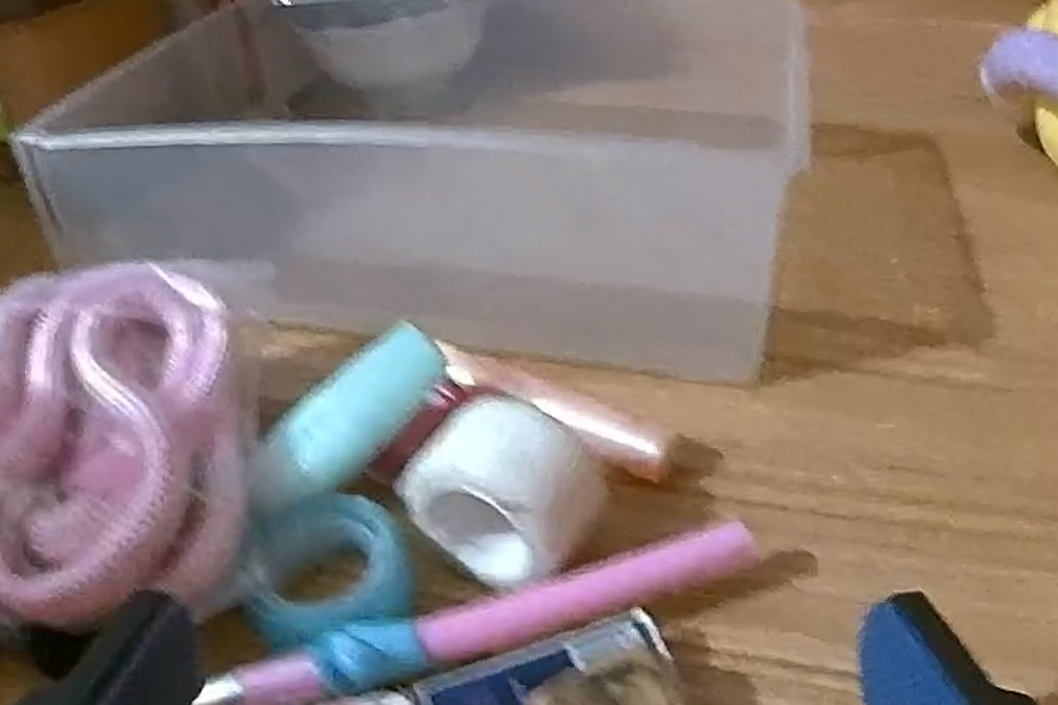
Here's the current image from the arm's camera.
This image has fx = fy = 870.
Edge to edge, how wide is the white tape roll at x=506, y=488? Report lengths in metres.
About 0.039 metres.
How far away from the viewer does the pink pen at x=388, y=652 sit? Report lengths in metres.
0.164 metres from the camera.
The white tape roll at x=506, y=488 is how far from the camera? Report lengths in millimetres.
It's 176 millimetres away.
